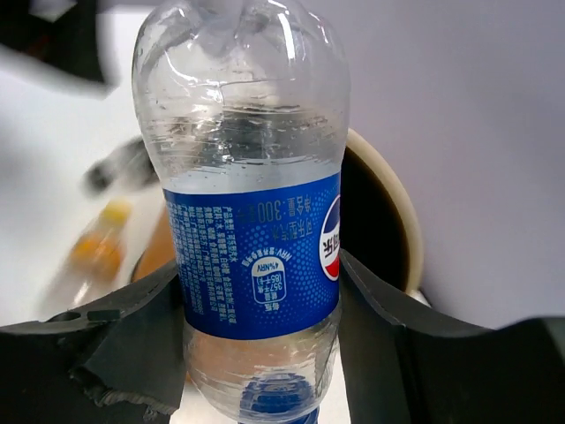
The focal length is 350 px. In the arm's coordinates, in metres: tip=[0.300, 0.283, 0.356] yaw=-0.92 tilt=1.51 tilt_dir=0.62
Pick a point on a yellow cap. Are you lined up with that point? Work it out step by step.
Yellow cap: at (116, 212)
Where the gripper would land if lowered straight down: (144, 378)
Offset right in the picture ≈ -0.082 m
Offset up in the picture ≈ 0.193 m
Picture right, in the arm's axes = (cos(yaw), sin(yaw)) = (cos(-0.92), sin(-0.92)) = (0.606, -0.796)
Picture up, in the arm's axes = (-sin(yaw), cos(yaw)) = (0.796, 0.606)
Move = offset right × picture right + offset up × picture up = -0.082 × (0.606, -0.796) + 0.193 × (0.796, 0.606) = (0.104, 0.182) m
Target = tip + move = (0.300, 0.283) + (0.104, 0.182) = (0.404, 0.465) m
Length of the move = √(0.104² + 0.182²) = 0.210 m
Lined up (within 0.02 m)? 0.210 ≥ 0.02, so no
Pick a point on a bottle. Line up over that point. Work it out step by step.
Bottle: at (83, 280)
Where the gripper would land if lowered straight down: (144, 378)
Offset right in the picture ≈ -0.093 m
Offset up in the picture ≈ 0.097 m
Picture right, in the arm's axes = (cos(yaw), sin(yaw)) = (cos(-0.92), sin(-0.92)) = (0.606, -0.796)
Picture up, in the arm's axes = (-sin(yaw), cos(yaw)) = (0.796, 0.606)
Move = offset right × picture right + offset up × picture up = -0.093 × (0.606, -0.796) + 0.097 × (0.796, 0.606) = (0.021, 0.133) m
Target = tip + move = (0.300, 0.283) + (0.021, 0.133) = (0.321, 0.416) m
Length of the move = √(0.021² + 0.133²) = 0.135 m
Lined up before moving (within 0.02 m)? 0.135 ≥ 0.02, so no
